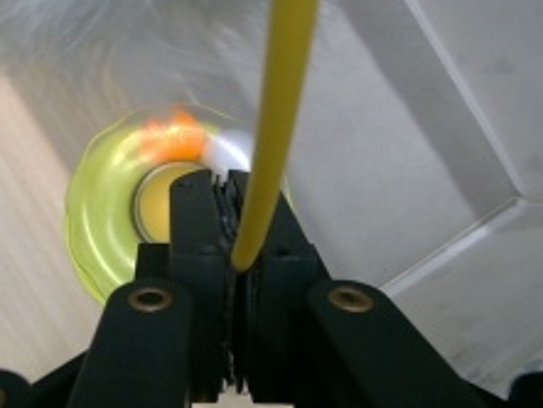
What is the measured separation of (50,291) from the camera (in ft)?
1.445

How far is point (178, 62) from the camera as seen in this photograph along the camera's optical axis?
46.9 cm

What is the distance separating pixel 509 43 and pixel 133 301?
1.553 feet

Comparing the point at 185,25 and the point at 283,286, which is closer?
the point at 283,286

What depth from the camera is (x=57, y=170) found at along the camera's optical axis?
44.4 centimetres

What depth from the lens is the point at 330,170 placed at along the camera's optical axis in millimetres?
502

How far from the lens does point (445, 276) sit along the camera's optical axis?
494mm

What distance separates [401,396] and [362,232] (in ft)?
1.492

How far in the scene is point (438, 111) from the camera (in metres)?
0.528

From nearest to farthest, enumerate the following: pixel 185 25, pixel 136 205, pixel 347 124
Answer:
pixel 136 205
pixel 185 25
pixel 347 124

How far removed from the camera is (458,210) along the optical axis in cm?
53.1

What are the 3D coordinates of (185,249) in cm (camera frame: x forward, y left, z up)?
(8.4, 1.4, -0.7)

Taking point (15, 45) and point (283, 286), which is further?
point (15, 45)

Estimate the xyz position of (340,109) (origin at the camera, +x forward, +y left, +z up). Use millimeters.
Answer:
(505, -61, 87)

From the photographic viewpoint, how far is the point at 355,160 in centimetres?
50.8

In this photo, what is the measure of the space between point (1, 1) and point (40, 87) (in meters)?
0.086

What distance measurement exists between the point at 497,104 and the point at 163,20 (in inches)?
12.15

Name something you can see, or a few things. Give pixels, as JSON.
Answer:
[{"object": "yellow cord", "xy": [286, 60]}]
